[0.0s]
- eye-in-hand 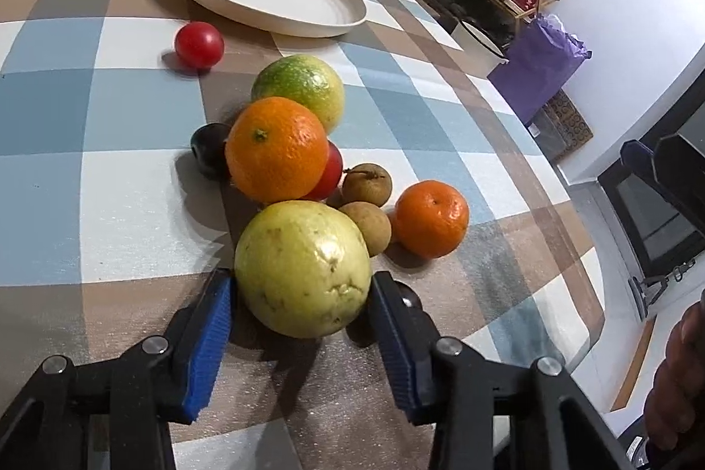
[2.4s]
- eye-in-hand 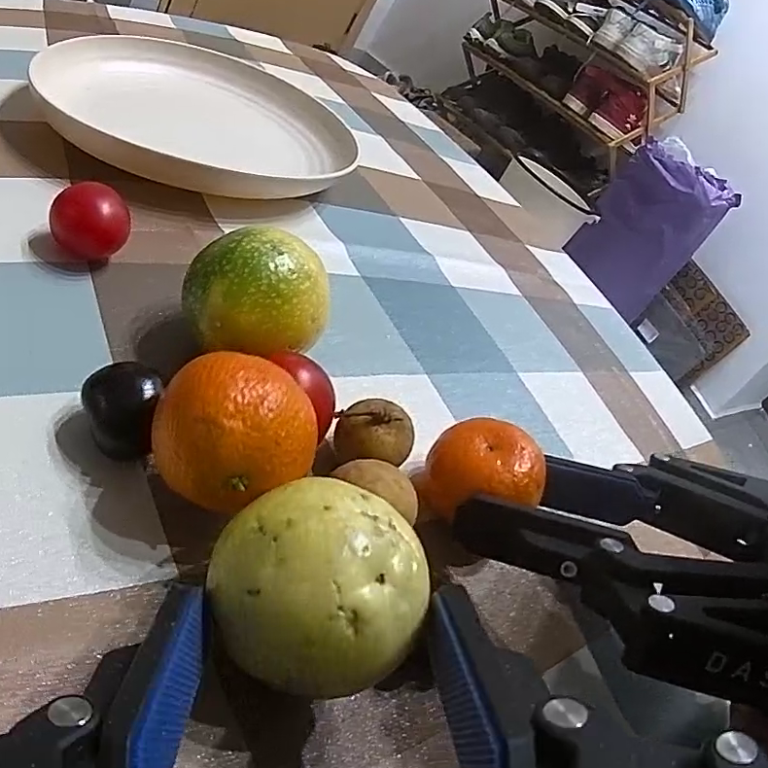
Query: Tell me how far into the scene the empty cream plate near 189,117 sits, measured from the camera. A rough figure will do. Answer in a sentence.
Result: The range from the camera to the empty cream plate near 189,117 is 31 cm.
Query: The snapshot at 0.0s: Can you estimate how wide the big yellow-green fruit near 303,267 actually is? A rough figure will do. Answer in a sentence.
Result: For the big yellow-green fruit near 303,267, the width is 5 cm.
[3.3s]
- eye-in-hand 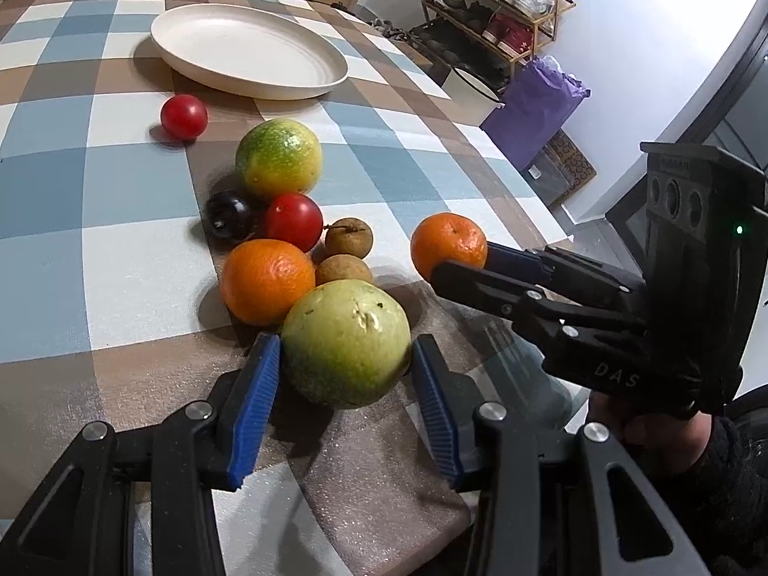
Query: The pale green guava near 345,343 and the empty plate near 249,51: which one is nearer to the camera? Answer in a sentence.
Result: Of the pale green guava near 345,343 and the empty plate near 249,51, the camera is closer to the pale green guava.
